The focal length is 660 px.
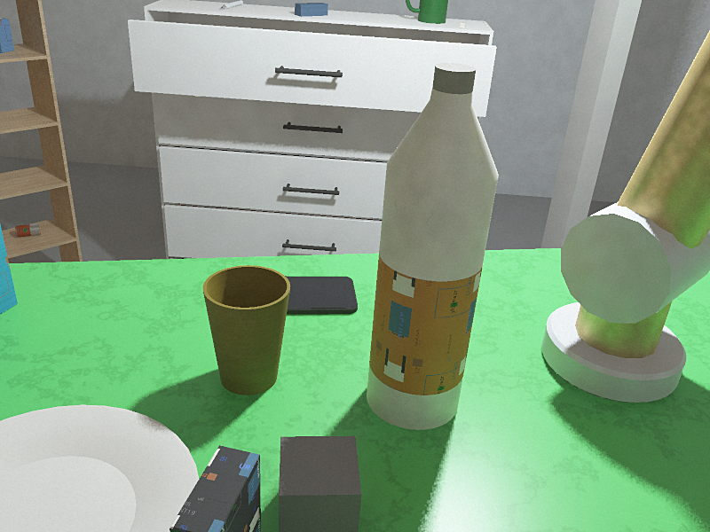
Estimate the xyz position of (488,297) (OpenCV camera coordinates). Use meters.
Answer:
(0.164, 0.039, 0.804)

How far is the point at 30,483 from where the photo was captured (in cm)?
50.8

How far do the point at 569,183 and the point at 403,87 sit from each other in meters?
0.489

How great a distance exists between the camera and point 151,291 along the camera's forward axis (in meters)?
0.770

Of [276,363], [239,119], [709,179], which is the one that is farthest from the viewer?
[239,119]

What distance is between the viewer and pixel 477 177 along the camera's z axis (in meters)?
0.486

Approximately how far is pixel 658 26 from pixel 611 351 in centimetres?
229.3

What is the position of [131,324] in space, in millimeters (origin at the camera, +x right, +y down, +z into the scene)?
(-241, 64, 708)

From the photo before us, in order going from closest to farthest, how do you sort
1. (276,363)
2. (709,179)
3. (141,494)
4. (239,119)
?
(141,494), (709,179), (276,363), (239,119)

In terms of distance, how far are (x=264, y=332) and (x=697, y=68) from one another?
419 mm

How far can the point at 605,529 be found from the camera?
1.664 feet

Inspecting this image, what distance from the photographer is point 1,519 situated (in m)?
0.478

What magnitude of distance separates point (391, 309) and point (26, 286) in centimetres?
46.6

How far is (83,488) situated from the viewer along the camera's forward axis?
507 millimetres

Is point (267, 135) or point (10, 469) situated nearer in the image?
point (10, 469)

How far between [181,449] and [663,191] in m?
0.459

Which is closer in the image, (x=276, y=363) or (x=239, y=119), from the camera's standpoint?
(x=276, y=363)

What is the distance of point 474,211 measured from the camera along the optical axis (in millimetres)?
495

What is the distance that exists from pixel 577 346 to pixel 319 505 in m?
0.335

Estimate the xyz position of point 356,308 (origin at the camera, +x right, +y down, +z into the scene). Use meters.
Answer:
(0.002, 0.048, 0.753)

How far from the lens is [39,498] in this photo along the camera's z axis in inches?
19.52

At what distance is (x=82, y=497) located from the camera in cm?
49.9

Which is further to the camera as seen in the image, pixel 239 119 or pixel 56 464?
pixel 239 119
